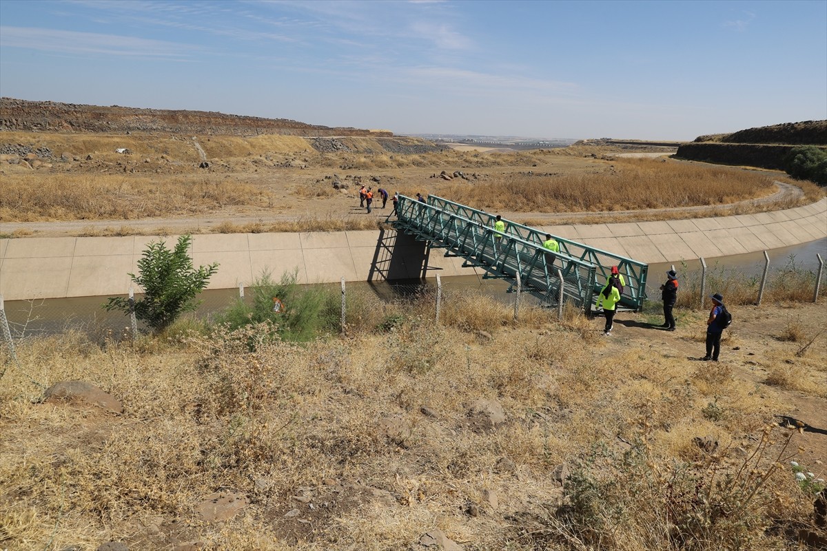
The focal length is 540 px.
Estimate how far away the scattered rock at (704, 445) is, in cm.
642.2
